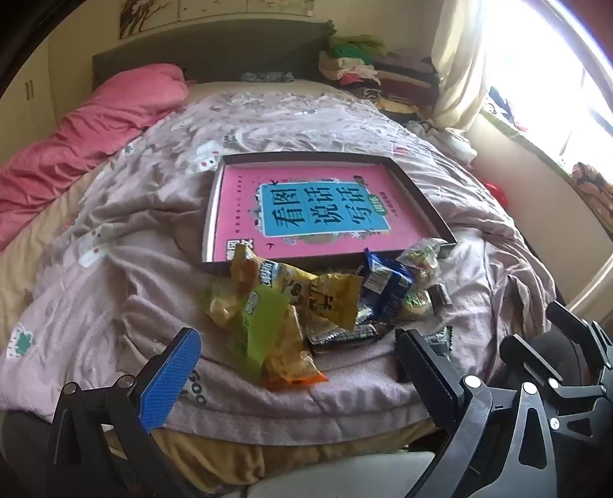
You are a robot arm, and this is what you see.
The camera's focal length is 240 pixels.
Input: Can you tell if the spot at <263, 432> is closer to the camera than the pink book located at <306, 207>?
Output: Yes
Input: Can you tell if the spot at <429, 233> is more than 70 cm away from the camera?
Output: No
